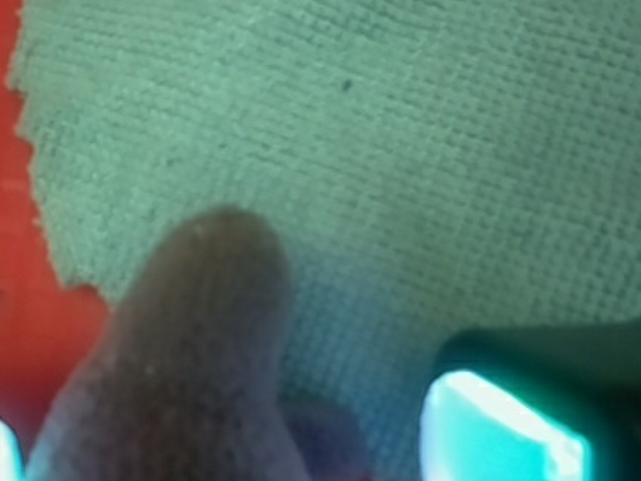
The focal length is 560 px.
point-to-point distance the point at <370, 108>–the cloth located at <416, 57> - 1.0 cm.
the point at <575, 139> range from camera - 7.9 cm.
the cloth located at <416, 57> z-depth - 8.0 cm.
distance camera to the point at <323, 135> - 8.0 cm.
spatial distance the point at <575, 139> to the point at <323, 135> - 3.3 cm.
range to the point at <392, 198> - 8.0 cm.
sensor-to-point at <295, 333> distance - 8.0 cm.
depth to the point at <370, 108> - 8.0 cm.
